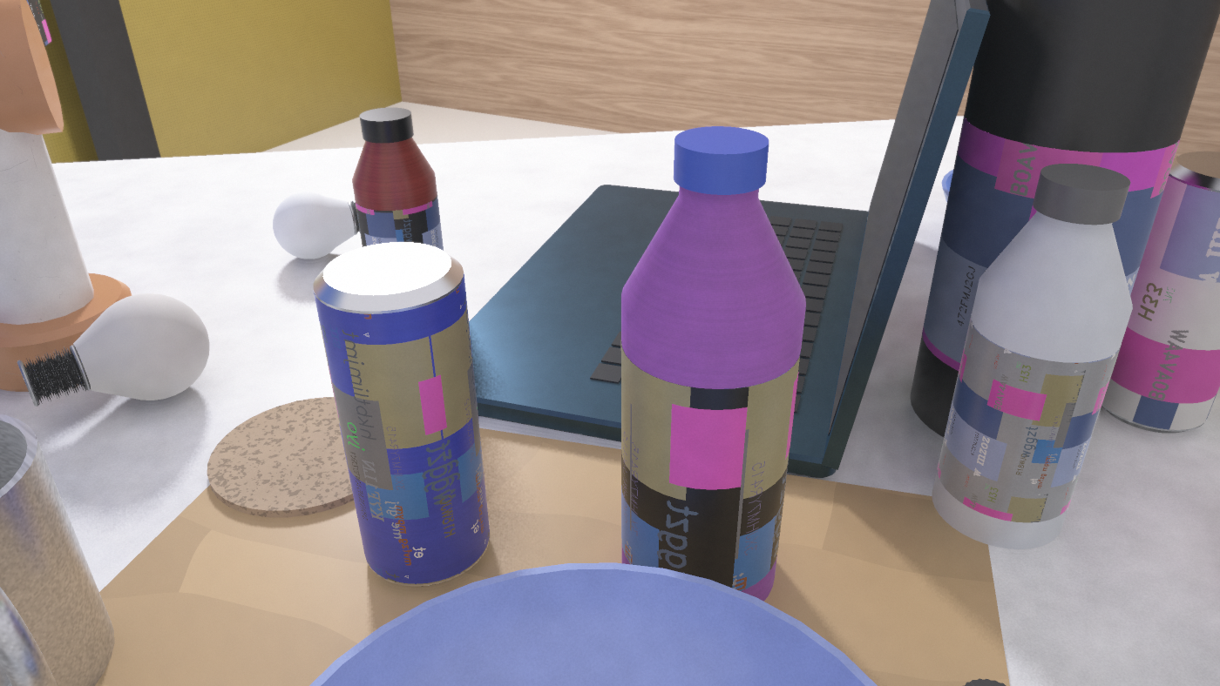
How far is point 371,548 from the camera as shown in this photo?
35.7 cm

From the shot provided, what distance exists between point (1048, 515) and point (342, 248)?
50.6 centimetres

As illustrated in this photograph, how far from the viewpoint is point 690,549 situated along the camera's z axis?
1.071 ft

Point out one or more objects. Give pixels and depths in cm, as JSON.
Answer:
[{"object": "coaster", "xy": [283, 461], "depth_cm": 43.1}, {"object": "can", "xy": [1175, 308], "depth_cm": 42.1}]

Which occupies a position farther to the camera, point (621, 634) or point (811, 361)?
point (811, 361)

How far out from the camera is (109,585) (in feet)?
1.200

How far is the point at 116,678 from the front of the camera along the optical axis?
32.5cm

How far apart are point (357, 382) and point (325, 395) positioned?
7.54 inches

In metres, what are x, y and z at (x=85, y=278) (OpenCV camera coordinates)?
(-0.303, -0.038, 0.512)

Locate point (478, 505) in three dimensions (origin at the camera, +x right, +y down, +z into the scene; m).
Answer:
(-0.054, 0.066, 0.361)

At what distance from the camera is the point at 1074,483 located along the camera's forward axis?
37.3 cm

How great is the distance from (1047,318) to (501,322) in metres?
0.309

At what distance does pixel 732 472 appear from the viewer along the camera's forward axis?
1.012 feet

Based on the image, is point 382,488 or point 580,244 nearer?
point 382,488

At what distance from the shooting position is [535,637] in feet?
0.990

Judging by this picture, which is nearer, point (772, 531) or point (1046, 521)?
point (772, 531)

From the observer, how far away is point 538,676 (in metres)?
0.299

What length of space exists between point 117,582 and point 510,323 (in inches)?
9.76
